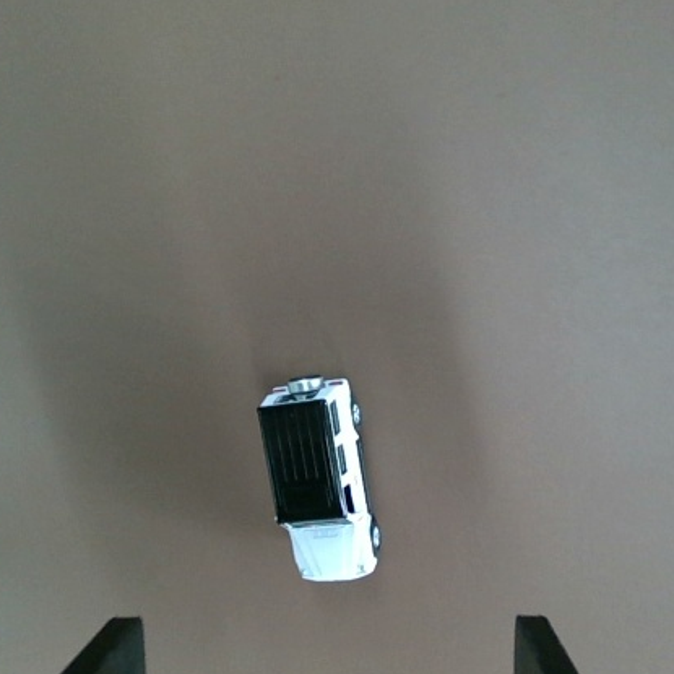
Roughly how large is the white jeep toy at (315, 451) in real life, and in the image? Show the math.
True size ~ 12.6 cm
Edge pixels: (302, 376), (338, 579)
Apparent size = sqrt((338 - 302)**2 + (579 - 376)**2) = 206 px
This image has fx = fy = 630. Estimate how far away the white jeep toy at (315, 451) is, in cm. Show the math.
Distance = focal length * true size / apparent size = 630 * 12.6 / 206 = 38.5 cm
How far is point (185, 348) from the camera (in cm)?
41.5
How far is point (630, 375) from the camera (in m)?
0.363
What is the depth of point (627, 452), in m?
0.370
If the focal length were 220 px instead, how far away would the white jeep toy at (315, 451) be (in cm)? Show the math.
Distance = focal length * true size / apparent size = 220 * 12.6 / 206 = 13.5 cm
